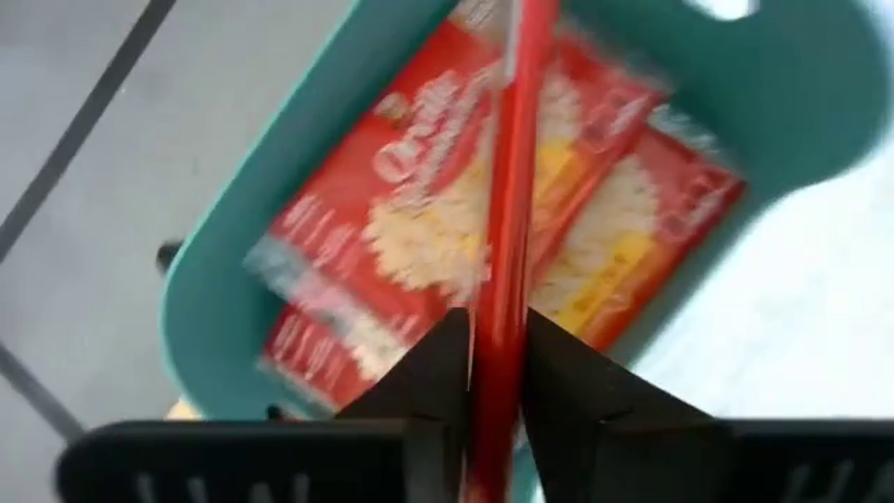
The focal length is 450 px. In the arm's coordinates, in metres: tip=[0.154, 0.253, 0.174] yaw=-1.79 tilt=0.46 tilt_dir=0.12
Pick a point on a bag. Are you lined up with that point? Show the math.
Bag: pixel (499, 336)
Spot straight below the gripper: (492, 335)
Offset right in the picture ≈ 0.004 m
Offset up in the picture ≈ 0.002 m
Picture right, in the arm's axes = (cos(yaw), sin(yaw)) = (cos(-1.79), sin(-1.79)) = (-0.217, -0.976)
Picture up, in the arm's axes = (-sin(yaw), cos(yaw)) = (0.976, -0.217)
Move = offset right * picture right + offset up * picture up = 0.004 * (-0.217, -0.976) + 0.002 * (0.976, -0.217) = (0.001, -0.004) m
Target = tip + move = (0.154, 0.253) + (0.001, -0.004) = (0.155, 0.249) m
Distance to move = sqrt(0.001^2 + (-0.004)^2) = 0.004 m
Lined up (within 0.02 m)? 0.004 < 0.02, so yes
